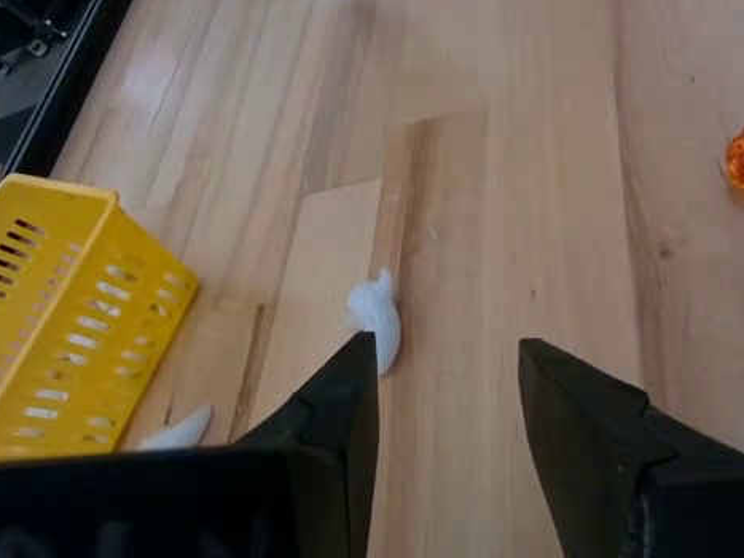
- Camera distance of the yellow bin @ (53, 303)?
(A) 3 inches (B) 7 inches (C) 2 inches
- B
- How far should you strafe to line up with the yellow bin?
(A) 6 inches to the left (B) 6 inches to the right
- A
